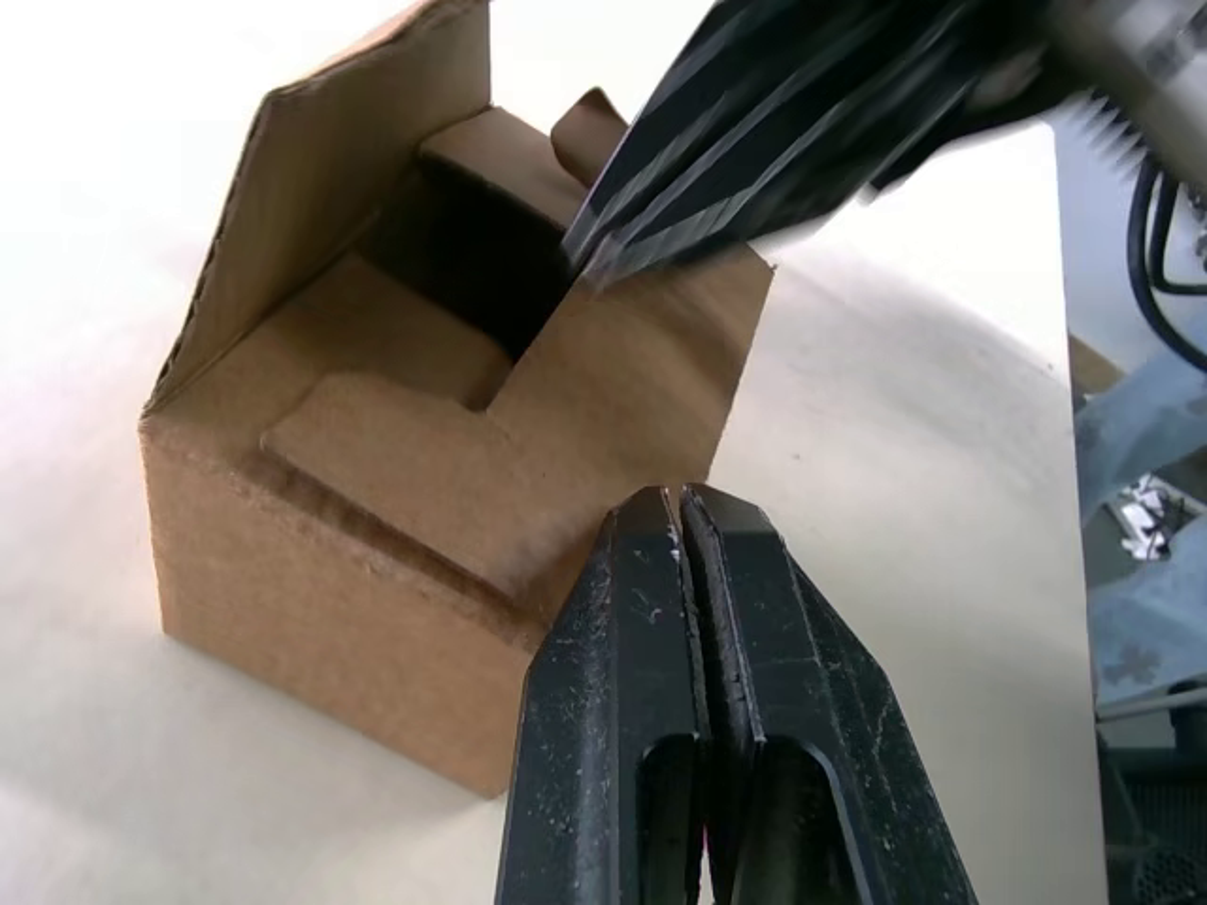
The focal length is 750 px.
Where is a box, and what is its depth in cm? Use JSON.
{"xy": [396, 428], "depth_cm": 9.0}
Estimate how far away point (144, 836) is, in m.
0.110
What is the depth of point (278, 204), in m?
0.083
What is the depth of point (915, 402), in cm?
26.1
